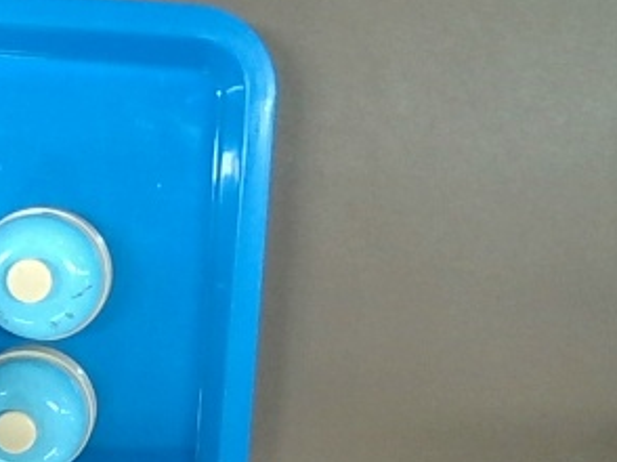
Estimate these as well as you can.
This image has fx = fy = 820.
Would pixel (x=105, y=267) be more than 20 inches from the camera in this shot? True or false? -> False.
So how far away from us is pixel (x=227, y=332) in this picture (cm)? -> 37.8 centimeters.
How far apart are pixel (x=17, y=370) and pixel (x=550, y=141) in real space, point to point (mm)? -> Somewhere around 283 millimeters.
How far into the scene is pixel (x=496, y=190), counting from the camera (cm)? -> Around 42.1 centimeters.
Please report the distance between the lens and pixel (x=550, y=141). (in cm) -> Close to 42.3 centimeters.
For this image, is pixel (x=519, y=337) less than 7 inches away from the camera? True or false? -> False.
